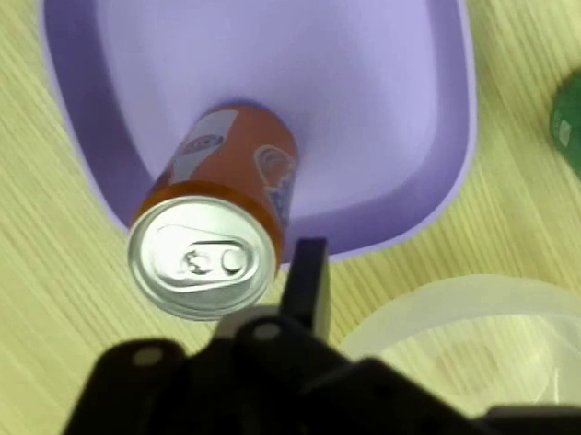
Determine whether the surface at (88,360) is located at a distance greater than 200 mm from the camera. Answer: yes
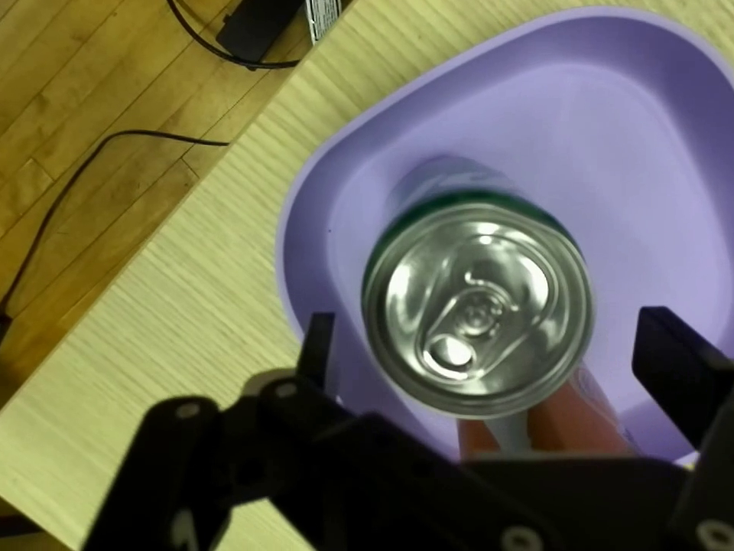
Determine whether the surface at (460,339) is located at a distance greater than 300 mm from the camera. Answer: no
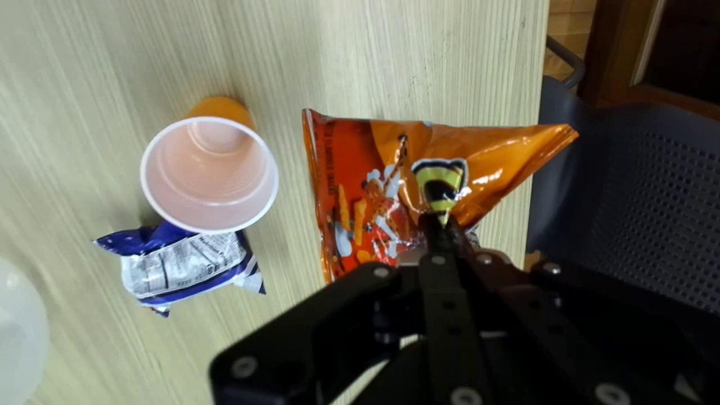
Determine whether the surface at (547,190) is located at a distance greater than 2000 mm from the camera. Answer: no
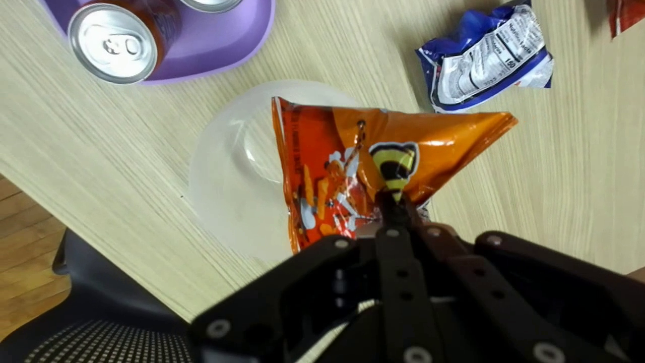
Determine whether the surface at (56,349) is located at a distance greater than 400 mm from the camera. Answer: yes
